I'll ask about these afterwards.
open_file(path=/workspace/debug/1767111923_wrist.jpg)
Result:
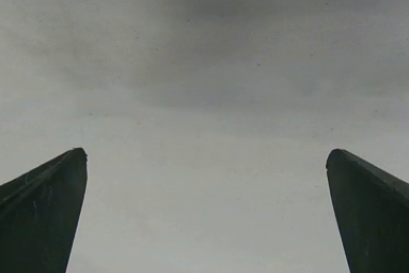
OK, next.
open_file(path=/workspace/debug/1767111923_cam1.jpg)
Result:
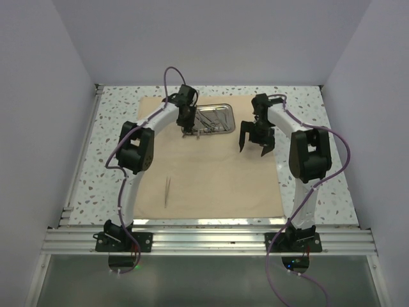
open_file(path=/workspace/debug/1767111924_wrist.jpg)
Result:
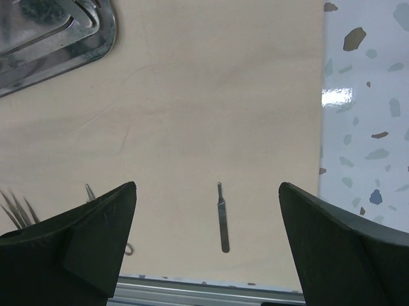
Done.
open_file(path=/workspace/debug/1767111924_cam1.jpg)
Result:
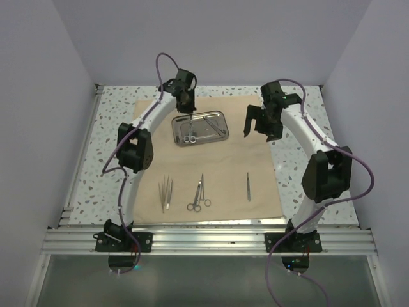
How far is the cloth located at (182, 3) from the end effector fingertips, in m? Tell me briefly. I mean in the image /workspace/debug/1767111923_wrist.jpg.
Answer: 0.05 m, roughly.
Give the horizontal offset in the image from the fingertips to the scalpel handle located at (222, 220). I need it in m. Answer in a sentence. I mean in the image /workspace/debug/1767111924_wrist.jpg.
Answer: My estimate is 0.02 m right.
